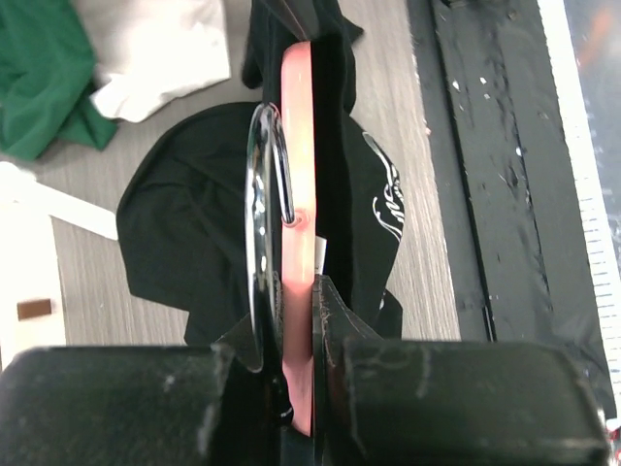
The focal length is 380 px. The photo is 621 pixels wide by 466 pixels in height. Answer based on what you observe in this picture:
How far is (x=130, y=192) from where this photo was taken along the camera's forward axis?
0.452m

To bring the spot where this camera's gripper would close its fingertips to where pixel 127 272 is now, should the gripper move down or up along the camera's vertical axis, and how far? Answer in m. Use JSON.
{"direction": "down", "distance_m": 0.028}

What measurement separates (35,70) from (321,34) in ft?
1.491

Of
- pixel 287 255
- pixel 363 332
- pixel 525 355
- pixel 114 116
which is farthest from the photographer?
pixel 114 116

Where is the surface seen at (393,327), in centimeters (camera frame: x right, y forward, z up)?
(8.9, 41.2, -10.0)

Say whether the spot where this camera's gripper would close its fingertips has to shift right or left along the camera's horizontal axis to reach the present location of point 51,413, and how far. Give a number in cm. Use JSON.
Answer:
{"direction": "left", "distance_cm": 1.7}

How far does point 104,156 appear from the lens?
1.629 feet

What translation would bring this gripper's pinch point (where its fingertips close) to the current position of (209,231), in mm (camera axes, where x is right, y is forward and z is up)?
(-111, 277, 22)

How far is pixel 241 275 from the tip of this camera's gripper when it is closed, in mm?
281

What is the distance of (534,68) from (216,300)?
432mm

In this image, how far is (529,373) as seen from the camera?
0.033 metres

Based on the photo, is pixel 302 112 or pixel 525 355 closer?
pixel 525 355

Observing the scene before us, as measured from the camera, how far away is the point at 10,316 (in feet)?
1.425

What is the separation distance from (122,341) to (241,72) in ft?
1.214

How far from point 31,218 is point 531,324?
610 millimetres

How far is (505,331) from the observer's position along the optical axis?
404 millimetres

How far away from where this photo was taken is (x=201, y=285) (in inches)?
17.66

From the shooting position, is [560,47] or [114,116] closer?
[560,47]

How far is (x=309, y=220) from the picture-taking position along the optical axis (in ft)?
0.425

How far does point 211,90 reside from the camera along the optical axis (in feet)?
1.545

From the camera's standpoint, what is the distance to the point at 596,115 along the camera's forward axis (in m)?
0.389

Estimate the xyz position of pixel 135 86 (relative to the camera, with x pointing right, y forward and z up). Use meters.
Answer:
(-0.212, 0.455, 0.178)

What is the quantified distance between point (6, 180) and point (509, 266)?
618mm

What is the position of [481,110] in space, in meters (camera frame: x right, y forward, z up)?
(0.186, 0.413, 0.136)

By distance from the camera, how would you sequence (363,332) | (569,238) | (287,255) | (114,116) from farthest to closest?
(114,116), (569,238), (287,255), (363,332)

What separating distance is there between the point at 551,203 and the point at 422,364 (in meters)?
0.438
